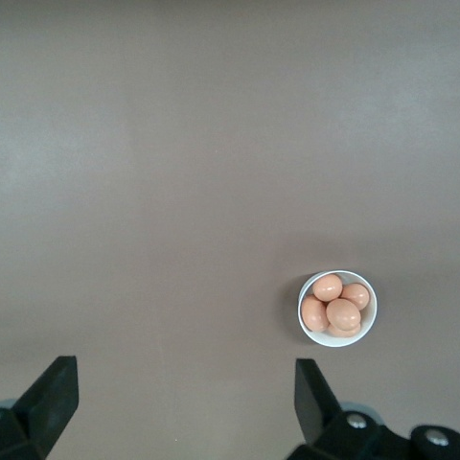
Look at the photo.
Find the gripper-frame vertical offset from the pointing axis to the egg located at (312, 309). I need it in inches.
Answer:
4.0 down
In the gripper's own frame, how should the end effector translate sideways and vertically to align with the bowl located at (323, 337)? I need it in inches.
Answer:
7.1 right, 5.8 down
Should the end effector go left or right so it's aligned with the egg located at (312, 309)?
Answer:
right
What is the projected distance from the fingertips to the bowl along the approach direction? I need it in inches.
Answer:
15.1
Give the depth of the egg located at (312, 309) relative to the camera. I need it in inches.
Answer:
21.9
